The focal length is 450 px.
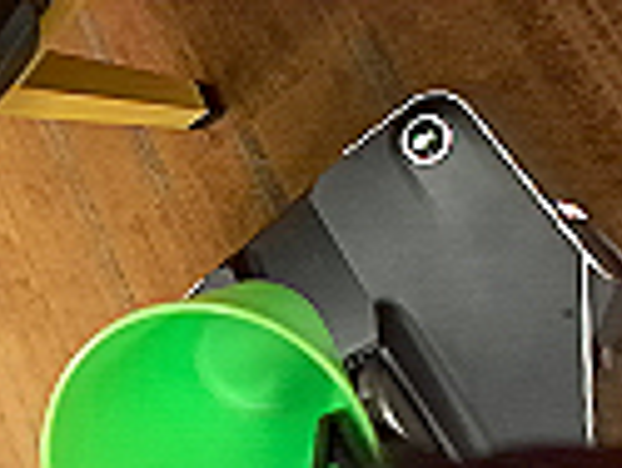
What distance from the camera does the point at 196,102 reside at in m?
0.916

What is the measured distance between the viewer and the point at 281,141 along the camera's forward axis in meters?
0.943

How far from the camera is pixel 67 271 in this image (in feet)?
4.642

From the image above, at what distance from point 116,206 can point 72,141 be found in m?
0.259

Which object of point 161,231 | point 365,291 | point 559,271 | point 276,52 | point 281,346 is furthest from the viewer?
point 161,231

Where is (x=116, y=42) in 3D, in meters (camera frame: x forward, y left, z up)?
(1.128, 0.500, 0.495)

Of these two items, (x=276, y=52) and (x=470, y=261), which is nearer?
(x=470, y=261)

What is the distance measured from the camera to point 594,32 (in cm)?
67.7

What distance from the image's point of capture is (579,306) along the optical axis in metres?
0.461

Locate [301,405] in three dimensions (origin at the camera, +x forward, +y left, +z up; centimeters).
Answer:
(17.1, 0.4, -6.6)

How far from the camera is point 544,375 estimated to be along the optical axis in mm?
489

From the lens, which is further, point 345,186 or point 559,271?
point 345,186

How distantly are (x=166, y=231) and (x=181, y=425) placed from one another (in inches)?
41.36

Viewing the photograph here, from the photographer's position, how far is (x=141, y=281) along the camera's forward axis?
123.8cm

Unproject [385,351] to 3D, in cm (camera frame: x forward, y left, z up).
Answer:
(53.9, -8.7, -13.9)

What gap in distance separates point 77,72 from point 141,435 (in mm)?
705

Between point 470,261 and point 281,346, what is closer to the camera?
point 281,346

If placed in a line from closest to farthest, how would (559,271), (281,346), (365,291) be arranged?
(281,346) → (559,271) → (365,291)

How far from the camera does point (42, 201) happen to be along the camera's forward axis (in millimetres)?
1419

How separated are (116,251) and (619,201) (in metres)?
1.172

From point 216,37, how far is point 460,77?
1.741 feet

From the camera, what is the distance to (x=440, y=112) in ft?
1.693

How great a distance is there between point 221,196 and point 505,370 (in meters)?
0.722
